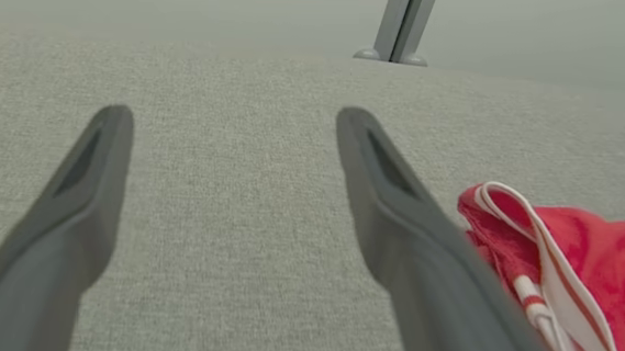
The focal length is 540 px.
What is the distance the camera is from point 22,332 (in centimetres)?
6.2

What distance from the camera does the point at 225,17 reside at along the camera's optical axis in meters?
0.699

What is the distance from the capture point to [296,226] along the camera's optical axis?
0.270 metres

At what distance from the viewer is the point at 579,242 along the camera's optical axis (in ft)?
0.854

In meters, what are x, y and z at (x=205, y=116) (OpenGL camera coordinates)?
(-0.065, 0.036, -0.326)

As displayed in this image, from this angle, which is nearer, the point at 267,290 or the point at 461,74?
the point at 267,290

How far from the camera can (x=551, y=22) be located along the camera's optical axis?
77.3 cm

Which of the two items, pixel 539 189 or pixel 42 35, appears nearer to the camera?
pixel 539 189

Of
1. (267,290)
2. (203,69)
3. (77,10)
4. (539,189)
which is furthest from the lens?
(77,10)

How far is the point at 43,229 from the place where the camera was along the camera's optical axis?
0.234 feet

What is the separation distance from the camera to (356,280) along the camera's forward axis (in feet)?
0.831

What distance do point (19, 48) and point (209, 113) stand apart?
0.155 meters

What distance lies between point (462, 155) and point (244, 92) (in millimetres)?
145

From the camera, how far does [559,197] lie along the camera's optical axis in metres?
0.334

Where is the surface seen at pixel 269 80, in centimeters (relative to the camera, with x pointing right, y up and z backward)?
(-3.0, 6.8, -37.9)

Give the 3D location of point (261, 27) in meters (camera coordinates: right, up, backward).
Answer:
(-0.068, 0.202, -0.715)

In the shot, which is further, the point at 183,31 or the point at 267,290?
the point at 183,31

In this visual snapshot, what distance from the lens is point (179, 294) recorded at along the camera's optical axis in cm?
22.8

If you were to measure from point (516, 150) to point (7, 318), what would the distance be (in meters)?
0.352

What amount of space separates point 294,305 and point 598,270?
0.131 metres

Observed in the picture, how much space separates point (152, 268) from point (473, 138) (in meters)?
0.230

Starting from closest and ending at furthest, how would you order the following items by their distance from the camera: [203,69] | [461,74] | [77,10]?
[203,69] < [461,74] < [77,10]
